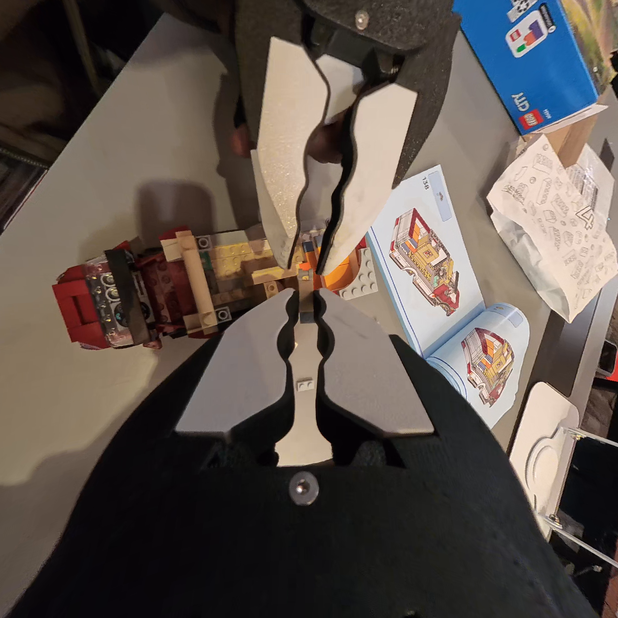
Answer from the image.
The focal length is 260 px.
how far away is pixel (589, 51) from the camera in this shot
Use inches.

10.7in.

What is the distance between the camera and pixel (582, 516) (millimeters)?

1143mm.

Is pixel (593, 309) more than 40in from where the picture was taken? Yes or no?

No.

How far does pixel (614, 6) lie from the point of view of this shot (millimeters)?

283mm.

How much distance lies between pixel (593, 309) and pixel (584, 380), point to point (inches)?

5.0in.

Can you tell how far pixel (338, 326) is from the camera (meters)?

0.100m.

